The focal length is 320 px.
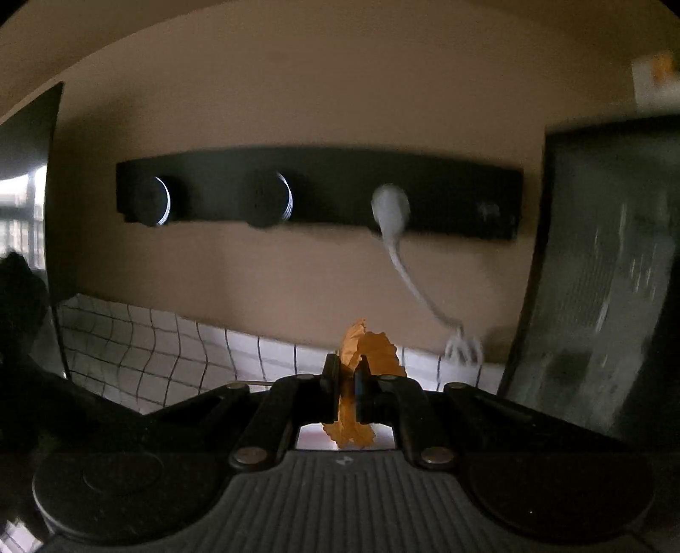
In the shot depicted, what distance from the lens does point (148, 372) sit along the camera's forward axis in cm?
35.4

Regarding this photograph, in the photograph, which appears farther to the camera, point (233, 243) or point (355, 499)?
point (233, 243)

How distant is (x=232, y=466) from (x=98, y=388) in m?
0.498

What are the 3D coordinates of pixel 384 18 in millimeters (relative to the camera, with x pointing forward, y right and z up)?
(241, 39, 286)

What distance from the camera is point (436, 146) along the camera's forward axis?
0.272m

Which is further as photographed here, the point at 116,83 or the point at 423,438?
the point at 116,83

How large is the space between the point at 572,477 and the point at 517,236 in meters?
0.289

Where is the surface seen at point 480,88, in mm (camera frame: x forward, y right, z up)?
(249, 133, 200)

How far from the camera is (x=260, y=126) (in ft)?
0.940

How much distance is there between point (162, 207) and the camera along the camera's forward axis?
307 mm

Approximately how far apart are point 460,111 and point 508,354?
10.33 inches

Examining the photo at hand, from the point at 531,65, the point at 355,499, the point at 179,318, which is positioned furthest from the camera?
the point at 179,318

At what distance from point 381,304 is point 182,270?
0.772ft

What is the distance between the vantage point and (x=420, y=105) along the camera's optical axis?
26.3 cm

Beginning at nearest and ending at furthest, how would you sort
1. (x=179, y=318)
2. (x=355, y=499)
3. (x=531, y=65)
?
(x=355, y=499) < (x=531, y=65) < (x=179, y=318)

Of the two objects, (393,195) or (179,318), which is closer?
(393,195)

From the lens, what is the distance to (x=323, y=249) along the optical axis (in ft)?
1.037

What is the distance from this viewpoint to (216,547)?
0.105 ft

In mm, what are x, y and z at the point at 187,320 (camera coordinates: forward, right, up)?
(353, -195, -37)

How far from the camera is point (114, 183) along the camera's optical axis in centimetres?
32.5

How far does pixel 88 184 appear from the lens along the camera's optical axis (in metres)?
0.330

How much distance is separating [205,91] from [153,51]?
5.29 inches

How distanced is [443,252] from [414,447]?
26.6 centimetres
